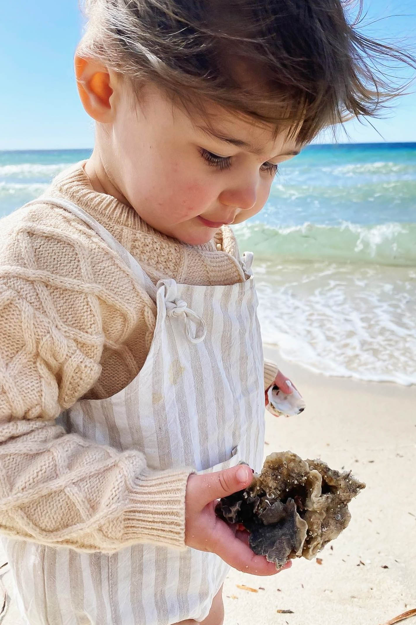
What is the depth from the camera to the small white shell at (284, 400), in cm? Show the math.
Edges: (266, 406), (305, 406)
Actual span across the view ≈ 4.5 cm
Apparent span = 305 - 266 = 39 px
Focal length ≈ 620 px
Distance = focal length * actual span / apparent span = 620 * 4.5 / 39 = 71.5 cm
